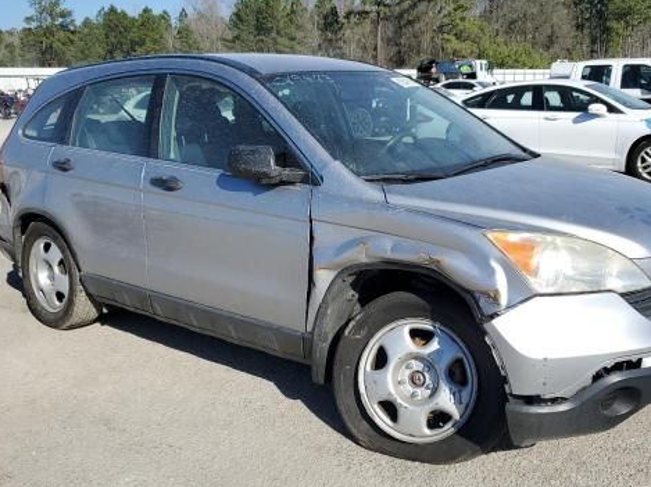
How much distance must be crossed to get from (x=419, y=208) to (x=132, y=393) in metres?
2.01

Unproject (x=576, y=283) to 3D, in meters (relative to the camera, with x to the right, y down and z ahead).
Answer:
(0.96, 0.15, 2.79)

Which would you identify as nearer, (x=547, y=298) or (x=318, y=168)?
(x=547, y=298)

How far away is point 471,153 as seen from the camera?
13.0ft

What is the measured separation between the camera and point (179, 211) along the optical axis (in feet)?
12.9

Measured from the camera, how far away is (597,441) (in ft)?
11.1

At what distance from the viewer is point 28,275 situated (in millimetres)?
5170

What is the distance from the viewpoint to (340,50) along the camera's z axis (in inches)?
3045

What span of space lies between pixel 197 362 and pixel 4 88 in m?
51.2

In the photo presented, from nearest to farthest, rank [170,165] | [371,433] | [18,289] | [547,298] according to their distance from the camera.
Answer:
[547,298] → [371,433] → [170,165] → [18,289]

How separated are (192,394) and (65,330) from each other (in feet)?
4.87

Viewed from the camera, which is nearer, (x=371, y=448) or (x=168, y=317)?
(x=371, y=448)

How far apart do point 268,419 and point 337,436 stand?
1.30 ft

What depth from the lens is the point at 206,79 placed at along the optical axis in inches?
158

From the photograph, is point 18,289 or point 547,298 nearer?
point 547,298

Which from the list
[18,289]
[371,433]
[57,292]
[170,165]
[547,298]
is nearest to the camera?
[547,298]

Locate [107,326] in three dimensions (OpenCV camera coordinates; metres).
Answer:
(-1.51, 0.58, 5.17)

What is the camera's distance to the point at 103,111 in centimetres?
464

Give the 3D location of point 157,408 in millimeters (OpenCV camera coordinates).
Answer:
(-878, 864, 3896)

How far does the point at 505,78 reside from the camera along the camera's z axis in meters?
50.3

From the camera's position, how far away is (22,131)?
5212mm

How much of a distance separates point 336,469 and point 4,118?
127ft

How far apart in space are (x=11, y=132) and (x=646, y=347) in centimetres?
451
